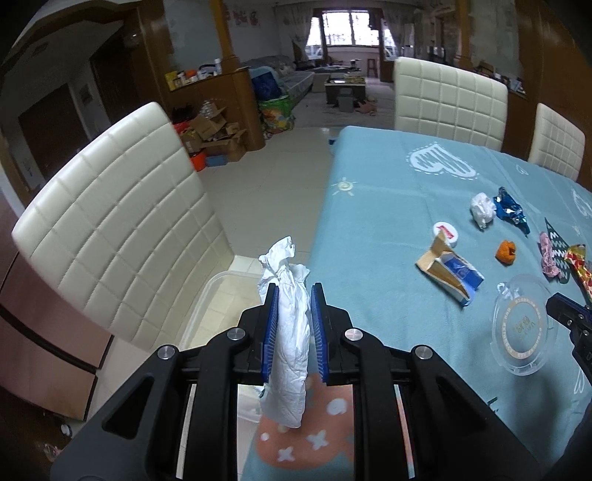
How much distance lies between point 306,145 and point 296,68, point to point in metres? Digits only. 3.78
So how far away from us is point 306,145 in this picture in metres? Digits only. 2.13
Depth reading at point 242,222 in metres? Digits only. 1.50
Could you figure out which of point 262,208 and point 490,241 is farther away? point 262,208
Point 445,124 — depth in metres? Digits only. 0.52
